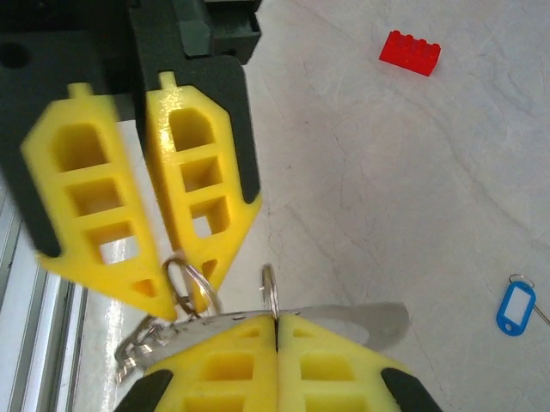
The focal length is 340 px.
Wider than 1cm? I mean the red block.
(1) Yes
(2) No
(1)
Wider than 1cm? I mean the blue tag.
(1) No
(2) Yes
(2)
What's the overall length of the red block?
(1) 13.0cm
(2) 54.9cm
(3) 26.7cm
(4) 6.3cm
(4)
